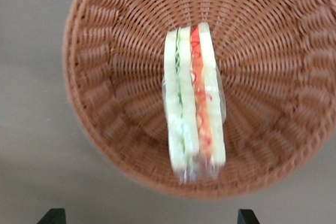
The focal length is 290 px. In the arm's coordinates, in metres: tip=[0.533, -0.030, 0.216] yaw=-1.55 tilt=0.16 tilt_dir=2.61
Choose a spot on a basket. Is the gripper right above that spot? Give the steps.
Basket: at (286, 48)
Spot straight below the gripper: (170, 148)
Error right in the image ≈ 0.120 m
Error up in the image ≈ 0.078 m
Image right, in the arm's axes = (cos(yaw), sin(yaw)) = (cos(-1.55), sin(-1.55)) = (0.021, -1.000)
Image up, in the arm's axes = (-sin(yaw), cos(yaw)) = (1.000, 0.021)
Move = error right × image right + error up × image up = 0.120 × (0.021, -1.000) + 0.078 × (1.000, 0.021) = (0.081, -0.118) m
Goal = tip + move = (0.533, -0.030) + (0.081, -0.118) = (0.614, -0.148) m
Length of the move = √(0.081² + (-0.118)²) = 0.143 m
Lined up (within 0.02 m)? 0.143 ≥ 0.02, so no
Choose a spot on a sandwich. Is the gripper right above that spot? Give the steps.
Sandwich: at (192, 103)
Spot straight below the gripper: (170, 148)
Error right in the image ≈ 0.019 m
Error up in the image ≈ 0.035 m
Image right, in the arm's axes = (cos(yaw), sin(yaw)) = (cos(-1.55), sin(-1.55)) = (0.021, -1.000)
Image up, in the arm's axes = (-sin(yaw), cos(yaw)) = (1.000, 0.021)
Move = error right × image right + error up × image up = 0.019 × (0.021, -1.000) + 0.035 × (1.000, 0.021) = (0.035, -0.018) m
Goal = tip + move = (0.533, -0.030) + (0.035, -0.018) = (0.568, -0.048) m
Length of the move = √(0.035² + (-0.018)²) = 0.039 m
Lined up (within 0.02 m)? 0.039 ≥ 0.02, so no
